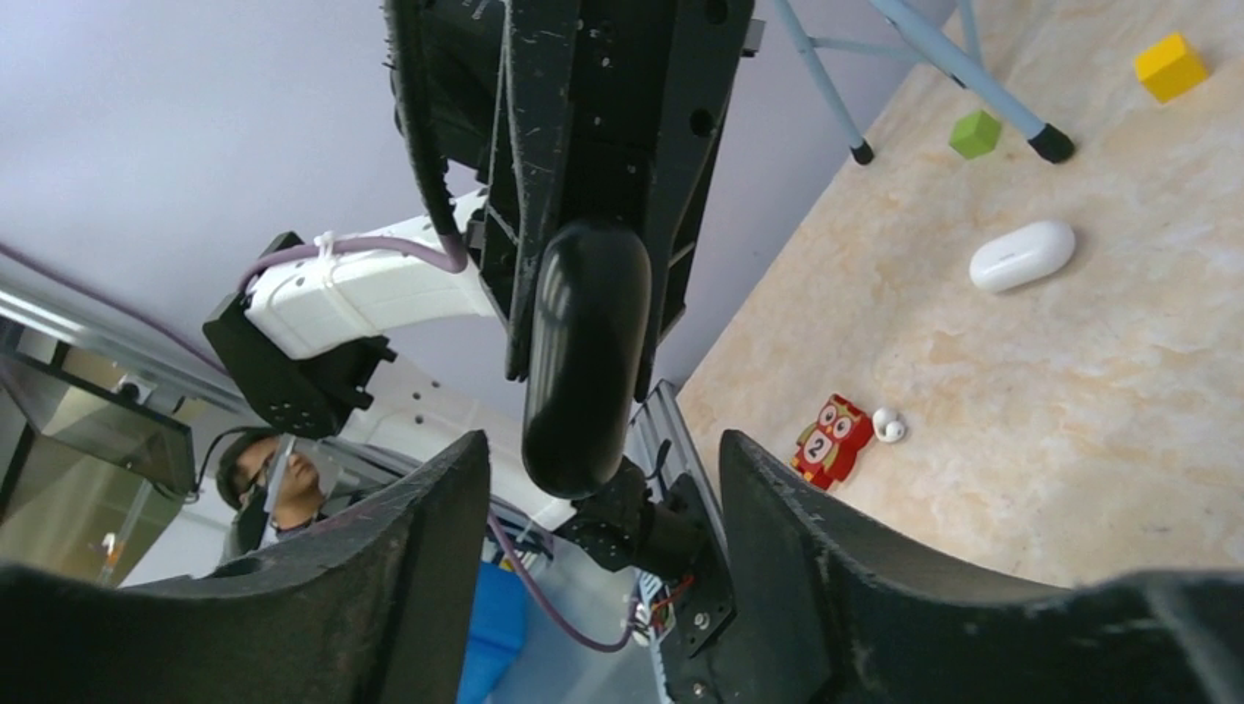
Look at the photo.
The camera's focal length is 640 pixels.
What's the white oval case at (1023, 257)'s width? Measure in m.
Probably around 0.035 m.
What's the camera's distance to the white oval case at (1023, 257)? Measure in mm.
Its depth is about 412 mm.
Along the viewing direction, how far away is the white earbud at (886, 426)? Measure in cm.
It's 46.7 cm away.
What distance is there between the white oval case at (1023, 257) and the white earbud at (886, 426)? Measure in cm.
I'd say 14.5 cm.
